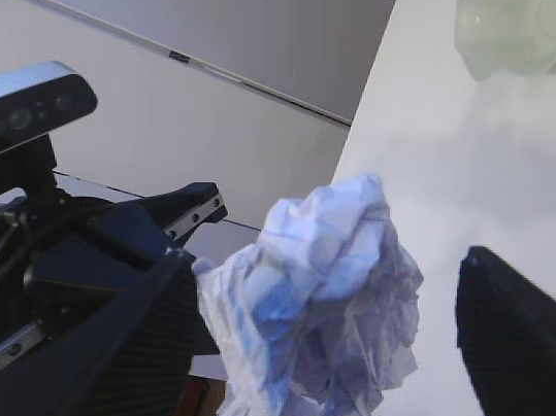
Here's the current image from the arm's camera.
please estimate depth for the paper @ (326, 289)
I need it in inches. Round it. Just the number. 5
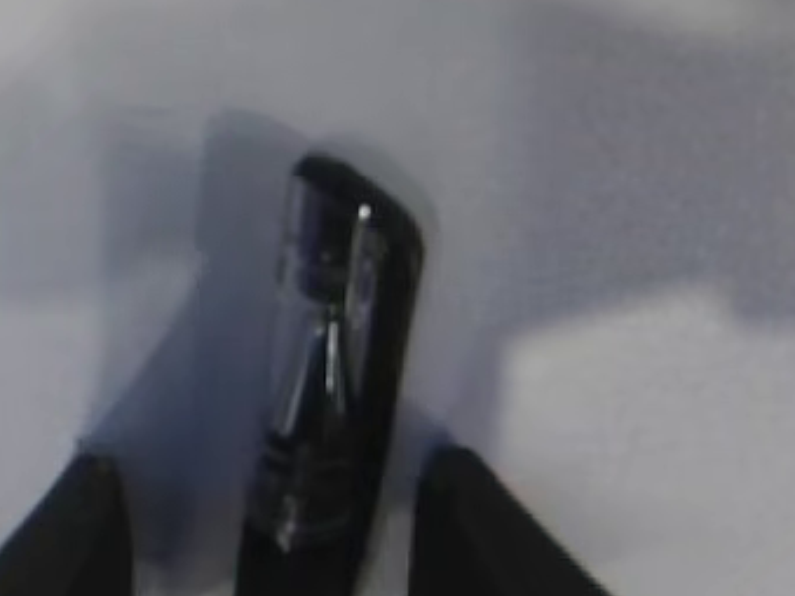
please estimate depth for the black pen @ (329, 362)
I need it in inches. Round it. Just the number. 4
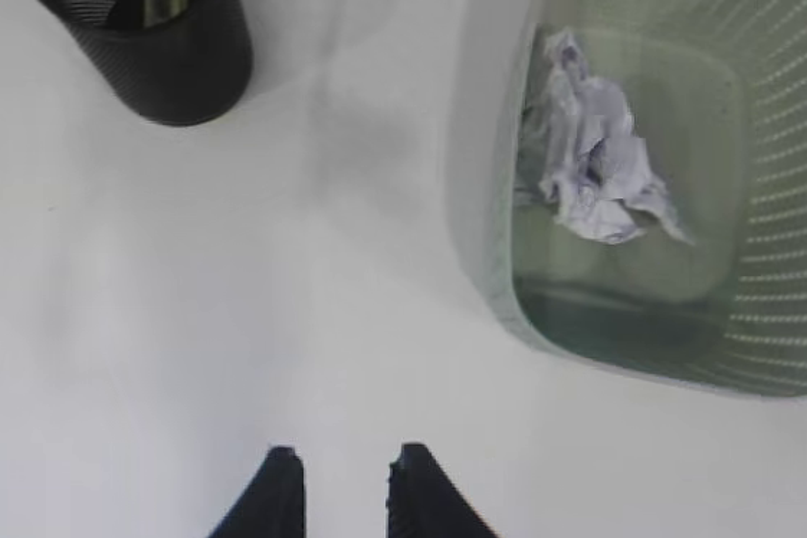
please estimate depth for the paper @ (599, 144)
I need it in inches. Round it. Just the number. 13
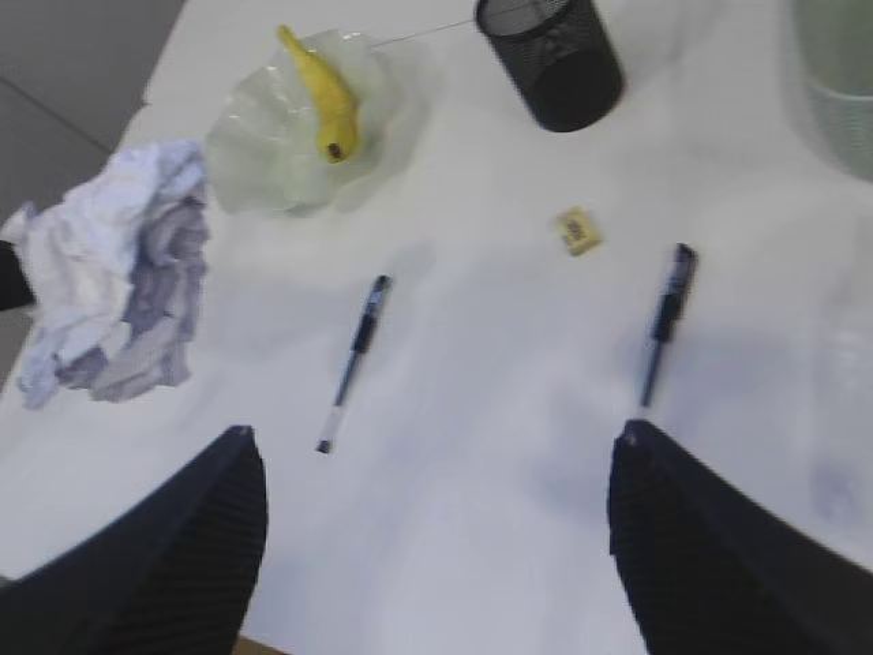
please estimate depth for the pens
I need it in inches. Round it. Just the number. 21
